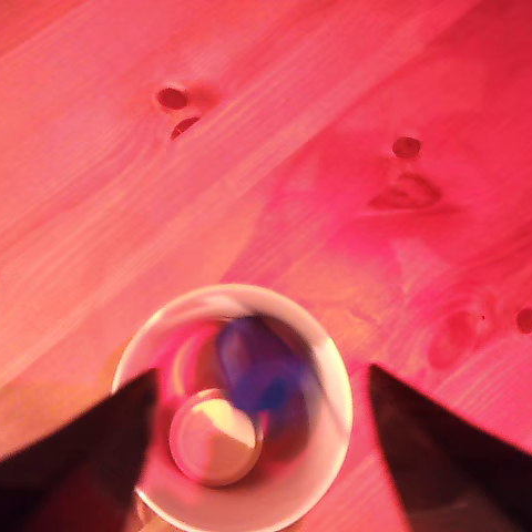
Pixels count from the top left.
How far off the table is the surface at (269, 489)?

2.5 inches.

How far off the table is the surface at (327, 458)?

3.0 inches.

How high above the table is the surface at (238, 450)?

1.9 inches.

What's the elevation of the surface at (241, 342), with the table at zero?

2.3 inches.

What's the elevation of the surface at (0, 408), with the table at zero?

0.0 inches.

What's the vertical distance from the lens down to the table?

10.0 inches.

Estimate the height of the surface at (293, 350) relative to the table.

2.5 inches.

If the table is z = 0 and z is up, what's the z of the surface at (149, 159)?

0.0 inches.

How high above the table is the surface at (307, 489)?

3.0 inches.

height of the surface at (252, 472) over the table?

1.9 inches.

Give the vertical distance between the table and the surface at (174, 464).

1.9 inches.

